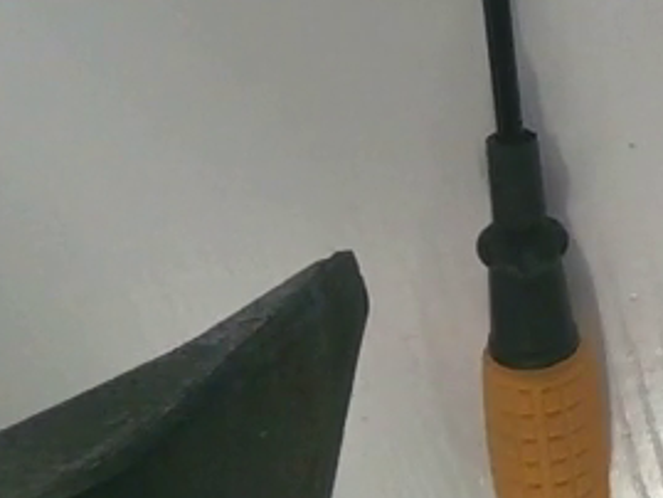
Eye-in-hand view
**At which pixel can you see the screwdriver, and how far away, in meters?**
column 521, row 237, 0.189m

